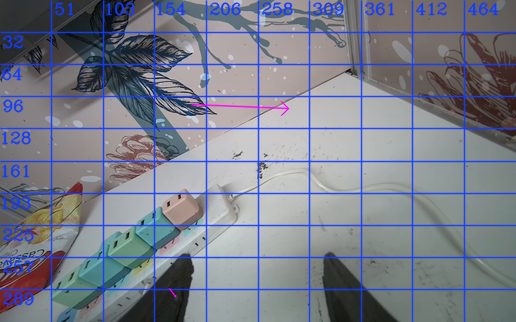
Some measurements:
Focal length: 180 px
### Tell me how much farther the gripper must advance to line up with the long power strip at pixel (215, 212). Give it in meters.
0.154 meters.

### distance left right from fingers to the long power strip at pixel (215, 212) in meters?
0.062 meters left.

